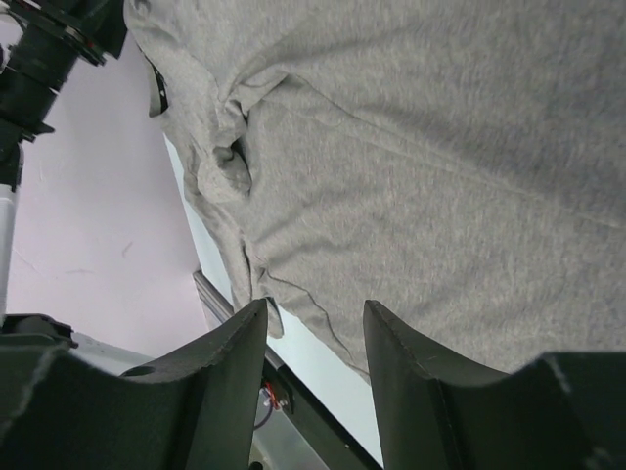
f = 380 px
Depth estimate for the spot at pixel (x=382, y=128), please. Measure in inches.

9 in

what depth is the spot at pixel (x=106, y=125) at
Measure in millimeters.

675 mm

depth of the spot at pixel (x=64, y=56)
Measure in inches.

18 in

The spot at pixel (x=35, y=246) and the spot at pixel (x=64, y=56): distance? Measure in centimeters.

37 cm

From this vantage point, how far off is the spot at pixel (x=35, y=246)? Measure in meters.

0.67 m

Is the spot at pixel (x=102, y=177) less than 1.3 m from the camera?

yes

